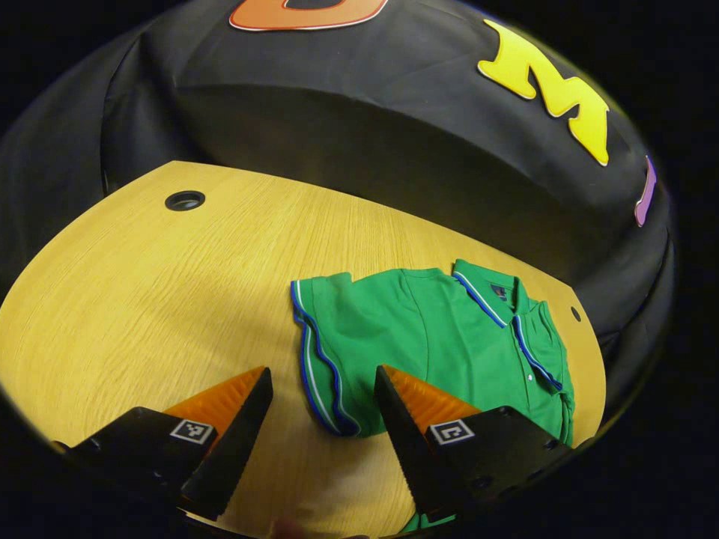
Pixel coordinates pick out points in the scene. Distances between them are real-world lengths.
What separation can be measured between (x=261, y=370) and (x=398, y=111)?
358 mm

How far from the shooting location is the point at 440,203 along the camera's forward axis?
0.37 meters

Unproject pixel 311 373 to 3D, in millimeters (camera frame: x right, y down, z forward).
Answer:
(-29, 74, 134)

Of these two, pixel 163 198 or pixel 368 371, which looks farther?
pixel 163 198

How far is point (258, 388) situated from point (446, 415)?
9.6 centimetres

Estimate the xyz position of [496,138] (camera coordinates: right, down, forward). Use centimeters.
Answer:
(21.5, -22.1, 26.4)

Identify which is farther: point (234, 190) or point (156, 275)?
point (234, 190)

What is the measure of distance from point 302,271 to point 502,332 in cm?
24.2

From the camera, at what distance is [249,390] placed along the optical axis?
10.0cm

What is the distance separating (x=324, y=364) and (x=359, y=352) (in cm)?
2.7

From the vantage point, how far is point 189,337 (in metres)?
0.13

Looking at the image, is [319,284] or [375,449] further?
[319,284]

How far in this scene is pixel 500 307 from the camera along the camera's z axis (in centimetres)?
26.8

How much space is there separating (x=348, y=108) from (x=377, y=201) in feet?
0.57

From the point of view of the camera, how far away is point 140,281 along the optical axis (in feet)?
0.45

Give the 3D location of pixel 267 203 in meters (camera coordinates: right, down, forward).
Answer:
(-0.115, -0.097, 0.277)

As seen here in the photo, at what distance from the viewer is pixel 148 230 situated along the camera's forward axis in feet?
0.57

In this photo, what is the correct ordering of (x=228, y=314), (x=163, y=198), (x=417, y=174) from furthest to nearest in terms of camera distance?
(x=417, y=174), (x=163, y=198), (x=228, y=314)

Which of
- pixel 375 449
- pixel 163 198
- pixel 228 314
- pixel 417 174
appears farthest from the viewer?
pixel 417 174

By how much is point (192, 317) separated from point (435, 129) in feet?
1.22

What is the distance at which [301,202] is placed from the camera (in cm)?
30.4

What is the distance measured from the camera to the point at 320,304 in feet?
0.57

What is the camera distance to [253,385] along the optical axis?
106mm
